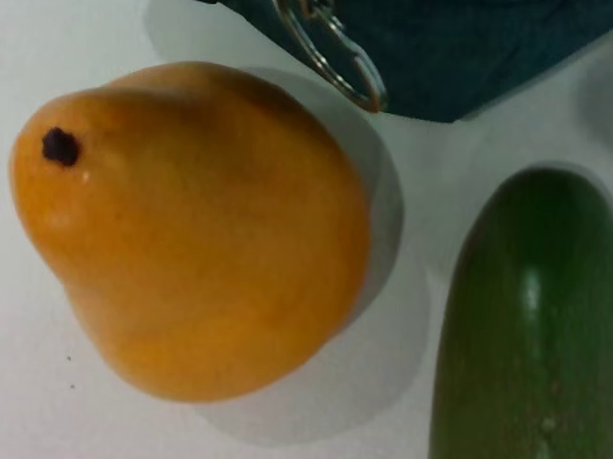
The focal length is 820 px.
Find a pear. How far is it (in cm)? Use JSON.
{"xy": [198, 228], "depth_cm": 15.3}
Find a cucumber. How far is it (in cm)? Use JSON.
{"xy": [544, 324], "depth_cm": 16.6}
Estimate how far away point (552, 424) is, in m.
0.16
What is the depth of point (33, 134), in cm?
13.9
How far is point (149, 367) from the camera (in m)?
0.17
